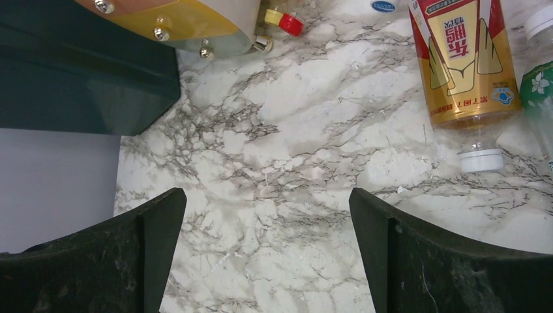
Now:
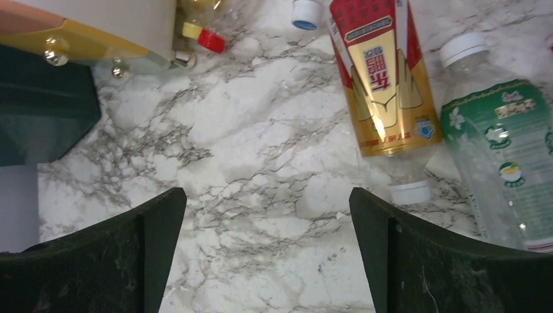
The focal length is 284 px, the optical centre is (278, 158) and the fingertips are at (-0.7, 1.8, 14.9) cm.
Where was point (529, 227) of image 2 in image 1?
out of view
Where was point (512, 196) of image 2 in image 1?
out of view
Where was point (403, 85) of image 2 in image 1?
[483, 52]
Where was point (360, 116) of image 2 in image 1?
[434, 84]
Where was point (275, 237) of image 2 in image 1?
[333, 209]
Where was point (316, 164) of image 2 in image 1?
[381, 140]
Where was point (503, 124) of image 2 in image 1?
out of view
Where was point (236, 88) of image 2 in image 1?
[308, 69]
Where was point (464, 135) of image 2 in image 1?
[547, 99]
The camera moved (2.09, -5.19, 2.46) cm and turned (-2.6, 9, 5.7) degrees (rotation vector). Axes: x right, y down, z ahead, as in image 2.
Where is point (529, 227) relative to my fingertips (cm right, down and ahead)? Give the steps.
Same point in image 1: out of view, so can't triangulate
Depth ~ 17.7 cm
Right of the camera ~ 15.9 cm
Down from the camera ~ 4.4 cm
From the fingertips = (right, down, depth) - fingertips = (15.9, 4.4, 17.7) - (-0.7, 1.8, 14.9) = (16.6, 2.6, 2.8) cm
If I closed now, would that point be between the fingertips? no
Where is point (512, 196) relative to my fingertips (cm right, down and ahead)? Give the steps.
Same point in image 1: out of view, so can't triangulate
Depth ~ 18.1 cm
Right of the camera ~ 15.2 cm
Down from the camera ~ 2.5 cm
From the fingertips = (right, down, depth) - fingertips = (15.2, 2.5, 18.1) - (-0.7, 1.8, 14.9) = (15.9, 0.7, 3.2) cm
If I closed now, would that point be between the fingertips? no
